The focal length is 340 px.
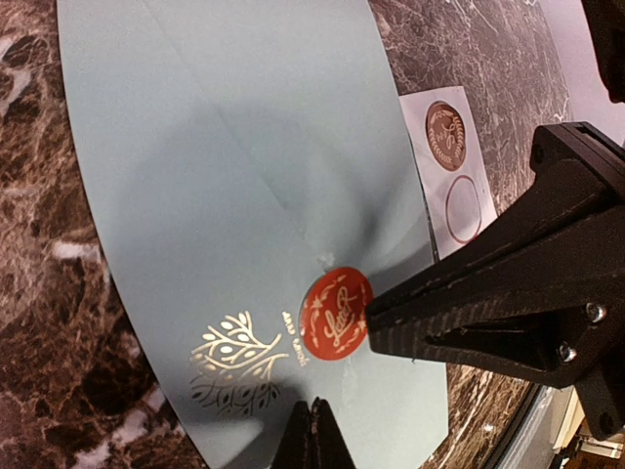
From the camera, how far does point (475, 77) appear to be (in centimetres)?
16.7

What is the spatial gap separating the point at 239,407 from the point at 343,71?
11.0 cm

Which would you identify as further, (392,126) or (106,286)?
(392,126)

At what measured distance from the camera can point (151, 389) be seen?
0.232 feet

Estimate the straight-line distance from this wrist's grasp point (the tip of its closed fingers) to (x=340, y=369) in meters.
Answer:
0.018

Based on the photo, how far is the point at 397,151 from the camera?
0.120 meters

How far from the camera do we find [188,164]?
7.6 centimetres

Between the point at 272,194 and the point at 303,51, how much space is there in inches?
1.90

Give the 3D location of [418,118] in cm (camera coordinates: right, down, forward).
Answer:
(4.8, -4.9, 13.0)

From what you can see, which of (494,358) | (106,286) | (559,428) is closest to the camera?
(106,286)

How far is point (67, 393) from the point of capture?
0.191 feet

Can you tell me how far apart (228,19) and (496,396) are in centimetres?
26.5

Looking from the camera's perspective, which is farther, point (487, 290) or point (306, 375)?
point (306, 375)

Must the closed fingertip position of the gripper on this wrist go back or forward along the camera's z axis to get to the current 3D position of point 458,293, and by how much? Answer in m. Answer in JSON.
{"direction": "back", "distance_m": 0.017}

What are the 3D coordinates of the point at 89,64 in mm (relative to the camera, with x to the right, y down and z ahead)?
(-50, -40, 60)

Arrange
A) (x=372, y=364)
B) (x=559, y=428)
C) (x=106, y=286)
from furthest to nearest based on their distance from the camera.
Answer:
(x=559, y=428) → (x=372, y=364) → (x=106, y=286)

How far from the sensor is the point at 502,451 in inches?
8.87

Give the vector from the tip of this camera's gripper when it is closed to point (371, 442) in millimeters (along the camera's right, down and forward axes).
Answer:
(24, 28, 22)

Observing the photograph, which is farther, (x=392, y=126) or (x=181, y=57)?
(x=392, y=126)

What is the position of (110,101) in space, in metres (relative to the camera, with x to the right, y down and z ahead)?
(-0.044, -0.031, 0.064)

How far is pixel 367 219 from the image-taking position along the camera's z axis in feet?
0.360

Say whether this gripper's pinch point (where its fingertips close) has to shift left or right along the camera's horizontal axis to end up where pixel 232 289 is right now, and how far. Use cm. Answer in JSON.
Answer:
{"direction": "left", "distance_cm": 2.0}

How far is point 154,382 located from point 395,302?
65mm

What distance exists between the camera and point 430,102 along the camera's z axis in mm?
135

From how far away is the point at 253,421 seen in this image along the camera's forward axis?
85 millimetres

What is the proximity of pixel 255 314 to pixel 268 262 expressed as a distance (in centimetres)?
1.4

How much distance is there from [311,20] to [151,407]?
0.125 metres
